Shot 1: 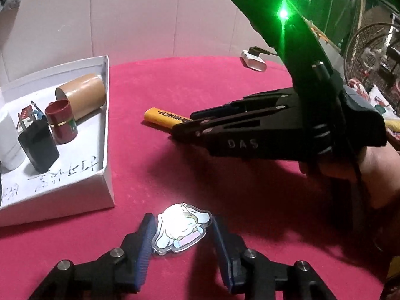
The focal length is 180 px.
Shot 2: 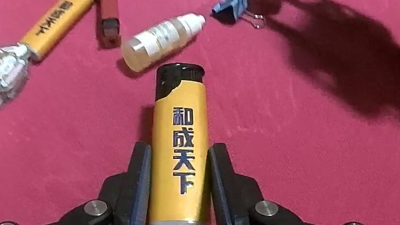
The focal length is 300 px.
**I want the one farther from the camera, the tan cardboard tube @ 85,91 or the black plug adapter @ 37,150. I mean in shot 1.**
The tan cardboard tube.

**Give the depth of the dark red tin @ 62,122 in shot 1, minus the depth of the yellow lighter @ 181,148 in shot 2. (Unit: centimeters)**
2.9 cm.

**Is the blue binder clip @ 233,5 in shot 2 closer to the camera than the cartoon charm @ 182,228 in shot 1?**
No.

